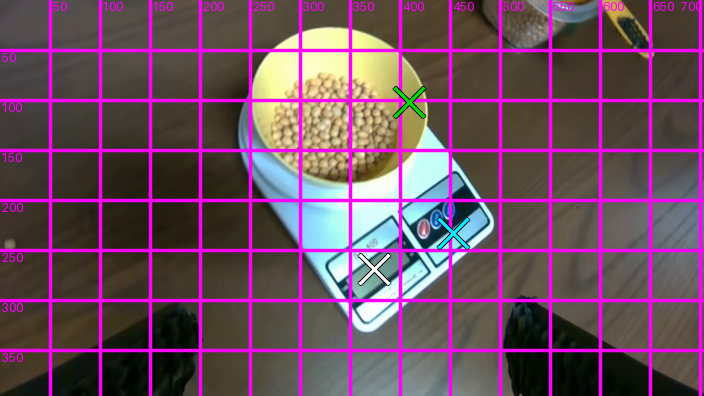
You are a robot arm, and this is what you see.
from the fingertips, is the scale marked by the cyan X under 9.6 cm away no
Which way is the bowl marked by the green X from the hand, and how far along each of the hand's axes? right: 4.1 cm; up: 2.0 cm; forward: 19.8 cm
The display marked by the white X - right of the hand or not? yes
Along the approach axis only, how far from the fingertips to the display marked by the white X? roughly 15.1 cm
